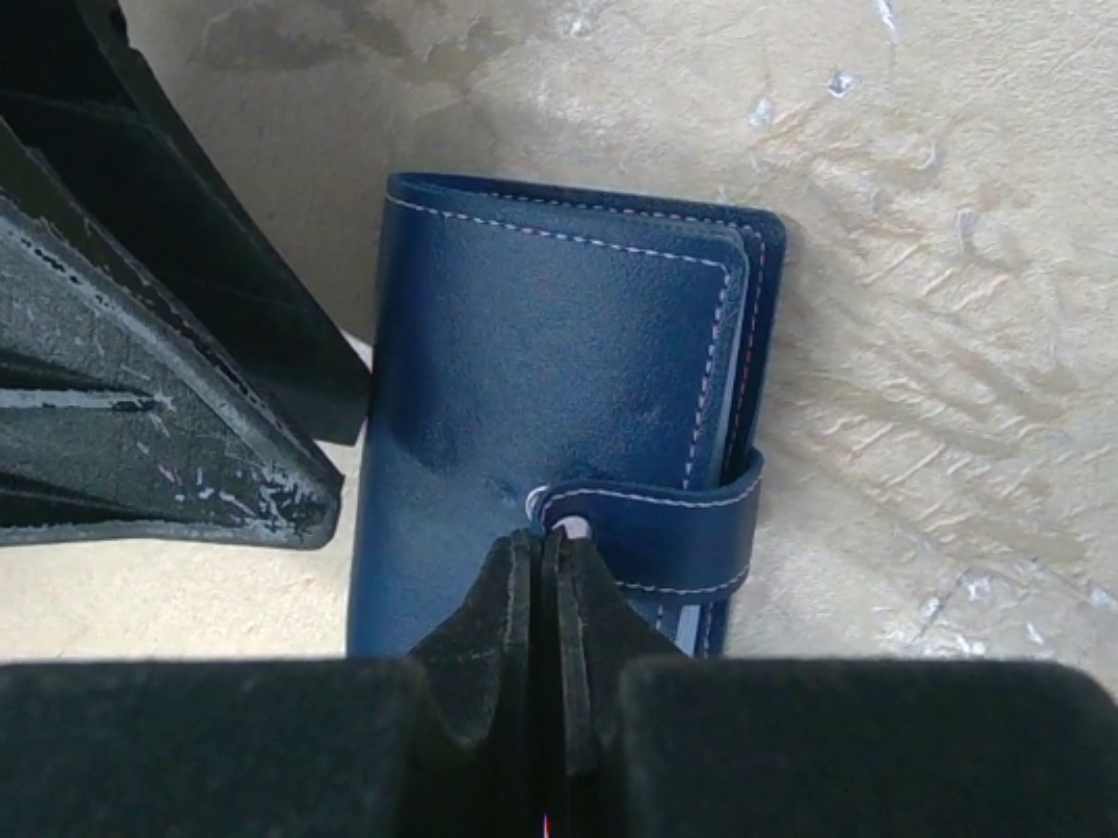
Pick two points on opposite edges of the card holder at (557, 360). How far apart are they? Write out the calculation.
Actual size ≈ 7.3 cm
Edges: (371, 411), (756, 447)
Apparent size = √((756 - 371)² + (447 - 411)²) = 387 px
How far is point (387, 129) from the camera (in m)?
0.19
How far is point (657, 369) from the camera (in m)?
0.15
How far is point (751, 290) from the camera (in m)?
0.15
